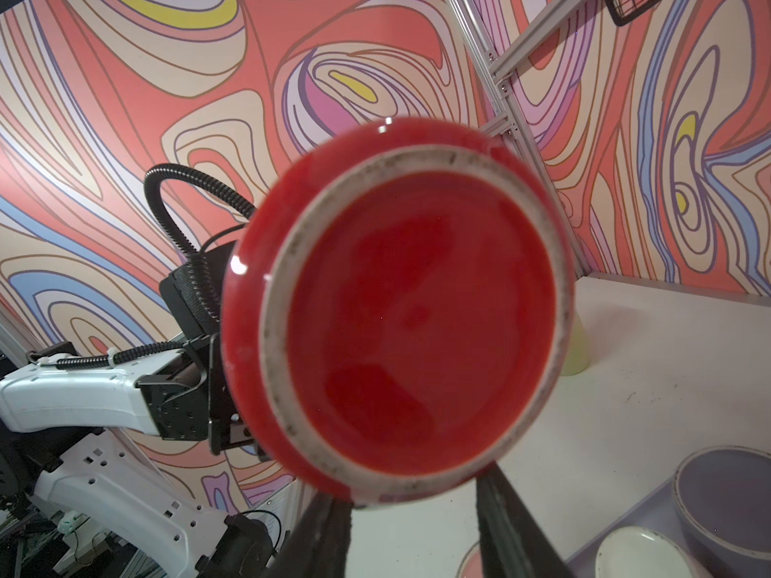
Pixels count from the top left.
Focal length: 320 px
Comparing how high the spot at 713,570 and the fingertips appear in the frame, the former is lower.
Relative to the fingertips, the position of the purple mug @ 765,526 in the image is lower.
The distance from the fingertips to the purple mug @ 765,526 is 10.0 inches.
